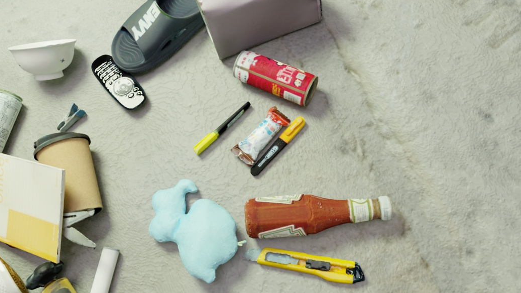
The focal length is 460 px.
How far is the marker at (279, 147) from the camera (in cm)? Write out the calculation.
Edges: (303, 118), (252, 174)
Physical size across the view ~ 12.2 cm
Apparent size = sqrt((303 - 252)**2 + (174 - 118)**2) = 76 px
Depth = focal length * physical size / apparent size = 460 * 12.2 / 76 = 73.8 cm
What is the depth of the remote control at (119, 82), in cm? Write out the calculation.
Edges: (95, 59), (141, 105)
Physical size across the view ~ 11.7 cm
Apparent size = sqrt((141 - 95)**2 + (105 - 59)**2) = 65 px
Depth = focal length * physical size / apparent size = 460 * 11.7 / 65 = 82.8 cm
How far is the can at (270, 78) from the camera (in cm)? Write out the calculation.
Edges: (235, 62), (314, 93)
Physical size across the view ~ 14.0 cm
Apparent size = sqrt((314 - 235)**2 + (93 - 62)**2) = 85 px
Depth = focal length * physical size / apparent size = 460 * 14.0 / 85 = 75.8 cm
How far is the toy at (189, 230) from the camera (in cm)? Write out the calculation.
Edges: (156, 191), (228, 261)
Physical size across the view ~ 15.1 cm
Apparent size = sqrt((228 - 156)**2 + (261 - 191)**2) = 100 px
Depth = focal length * physical size / apparent size = 460 * 15.1 / 100 = 69.5 cm
